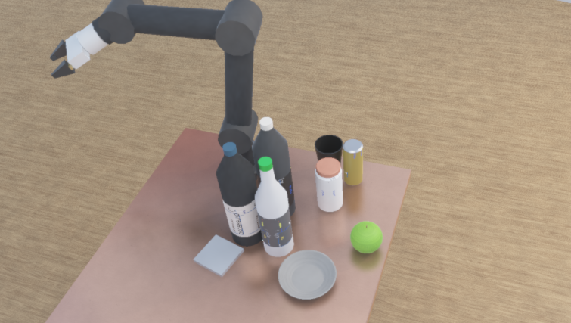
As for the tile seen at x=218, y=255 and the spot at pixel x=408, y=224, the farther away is the spot at pixel x=408, y=224.
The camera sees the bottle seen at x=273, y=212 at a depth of 1.29 metres.
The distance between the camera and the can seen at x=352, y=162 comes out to 1.49 metres.
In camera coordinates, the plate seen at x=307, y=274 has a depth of 1.36 metres.
